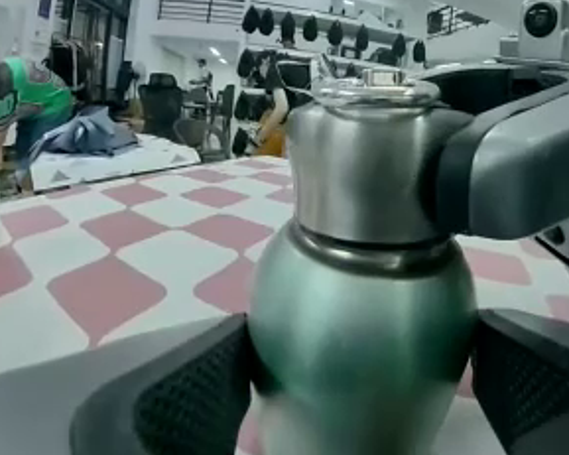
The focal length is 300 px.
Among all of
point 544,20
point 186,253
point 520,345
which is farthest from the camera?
point 186,253

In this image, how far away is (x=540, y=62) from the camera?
0.09 metres

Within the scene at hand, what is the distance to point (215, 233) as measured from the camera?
0.32 metres

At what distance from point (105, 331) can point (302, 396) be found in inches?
6.27

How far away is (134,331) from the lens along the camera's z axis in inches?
7.20

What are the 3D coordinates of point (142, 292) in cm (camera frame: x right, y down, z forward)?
(-10.4, 4.9, 21.9)

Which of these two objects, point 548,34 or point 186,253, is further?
point 186,253

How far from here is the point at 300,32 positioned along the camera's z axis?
2611 mm

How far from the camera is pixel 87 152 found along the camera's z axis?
119.4 centimetres

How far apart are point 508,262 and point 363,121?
0.30 m

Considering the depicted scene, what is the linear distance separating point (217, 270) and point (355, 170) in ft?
0.66

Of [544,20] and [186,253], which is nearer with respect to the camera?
[544,20]

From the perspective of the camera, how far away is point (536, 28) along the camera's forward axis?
87 mm

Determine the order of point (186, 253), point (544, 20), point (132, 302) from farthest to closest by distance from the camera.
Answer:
point (186, 253)
point (132, 302)
point (544, 20)

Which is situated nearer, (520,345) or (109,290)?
(520,345)

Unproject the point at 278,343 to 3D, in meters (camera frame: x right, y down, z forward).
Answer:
(-0.002, 0.028, 0.072)

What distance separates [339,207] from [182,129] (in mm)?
3102

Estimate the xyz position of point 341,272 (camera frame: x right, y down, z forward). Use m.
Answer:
(0.012, 0.010, 0.063)

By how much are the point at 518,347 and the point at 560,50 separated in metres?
0.13

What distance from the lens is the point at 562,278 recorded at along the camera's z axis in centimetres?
22.1

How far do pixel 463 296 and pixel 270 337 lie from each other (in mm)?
48

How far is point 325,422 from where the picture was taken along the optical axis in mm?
71

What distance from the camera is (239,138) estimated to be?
2900 mm
